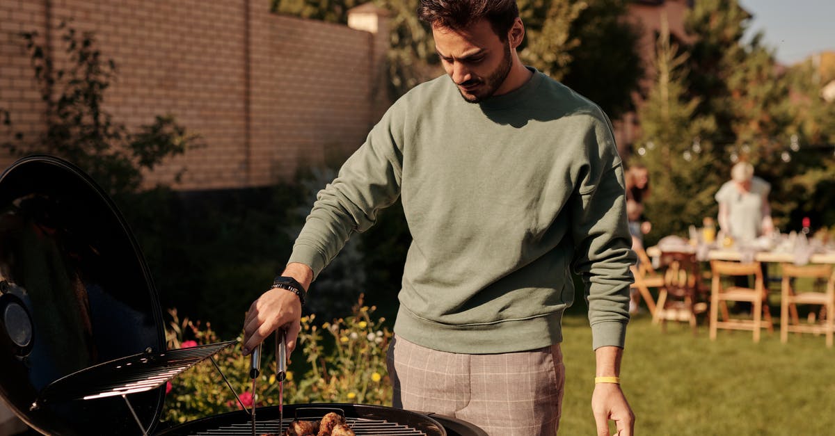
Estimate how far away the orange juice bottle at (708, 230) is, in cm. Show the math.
Edge pixels: (708, 216), (708, 244)
Actual size ≈ 31.8 cm
Apparent size = 244 - 216 = 28 px
Focal length ≈ 870 px
Depth = focal length × actual size / apparent size = 870 × 31.8 / 28 = 988.1 cm
